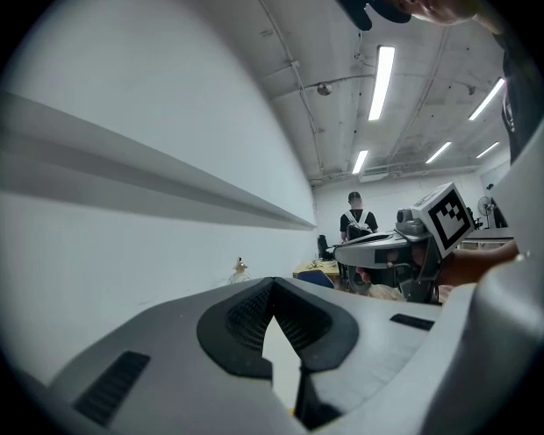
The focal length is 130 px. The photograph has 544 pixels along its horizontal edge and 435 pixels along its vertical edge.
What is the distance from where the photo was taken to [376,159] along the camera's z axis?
3.557 metres

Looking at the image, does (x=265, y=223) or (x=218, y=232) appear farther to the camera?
(x=265, y=223)

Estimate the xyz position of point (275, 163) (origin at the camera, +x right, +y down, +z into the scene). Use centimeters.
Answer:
(2.9, -51.3, 119.9)

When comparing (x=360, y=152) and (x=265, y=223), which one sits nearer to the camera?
(x=265, y=223)

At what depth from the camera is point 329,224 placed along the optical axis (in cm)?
471.8

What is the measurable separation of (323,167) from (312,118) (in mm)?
2102

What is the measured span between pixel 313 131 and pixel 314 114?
33.4 centimetres

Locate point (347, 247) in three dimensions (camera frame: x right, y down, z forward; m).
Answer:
(0.113, 0.046, 0.181)

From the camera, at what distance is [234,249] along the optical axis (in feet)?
2.540

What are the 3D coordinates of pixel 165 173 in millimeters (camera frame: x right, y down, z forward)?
(-386, -159, 389)

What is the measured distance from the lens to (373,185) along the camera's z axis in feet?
13.634

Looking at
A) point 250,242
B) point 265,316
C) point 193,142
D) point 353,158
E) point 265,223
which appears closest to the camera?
point 265,316

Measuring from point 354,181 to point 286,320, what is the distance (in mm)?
5584

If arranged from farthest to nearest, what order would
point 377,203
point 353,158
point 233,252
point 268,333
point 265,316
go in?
point 377,203, point 353,158, point 233,252, point 268,333, point 265,316

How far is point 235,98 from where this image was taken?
2.119ft

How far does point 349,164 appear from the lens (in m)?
3.813

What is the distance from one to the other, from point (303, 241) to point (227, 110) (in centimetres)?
253.1

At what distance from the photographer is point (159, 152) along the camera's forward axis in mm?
273

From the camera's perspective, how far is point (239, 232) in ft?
2.777

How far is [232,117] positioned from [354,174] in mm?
5151

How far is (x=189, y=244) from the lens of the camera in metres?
0.508

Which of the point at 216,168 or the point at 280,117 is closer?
the point at 216,168

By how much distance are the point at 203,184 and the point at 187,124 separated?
255 mm
